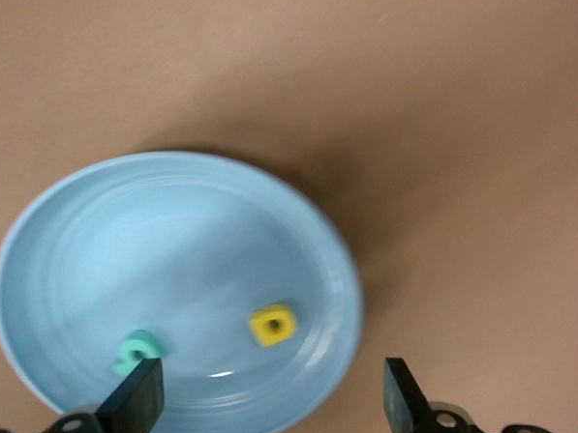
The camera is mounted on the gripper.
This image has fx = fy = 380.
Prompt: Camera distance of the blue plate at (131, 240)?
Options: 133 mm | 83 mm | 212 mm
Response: 212 mm

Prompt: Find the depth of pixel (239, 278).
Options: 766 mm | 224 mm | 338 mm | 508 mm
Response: 224 mm

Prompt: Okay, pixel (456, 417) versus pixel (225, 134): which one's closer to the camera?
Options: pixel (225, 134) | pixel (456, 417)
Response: pixel (456, 417)

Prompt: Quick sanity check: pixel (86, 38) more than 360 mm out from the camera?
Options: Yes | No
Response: No

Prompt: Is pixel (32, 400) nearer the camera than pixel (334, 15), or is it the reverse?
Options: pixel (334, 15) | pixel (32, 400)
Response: pixel (334, 15)

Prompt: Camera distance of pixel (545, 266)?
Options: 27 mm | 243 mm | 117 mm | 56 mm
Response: 243 mm

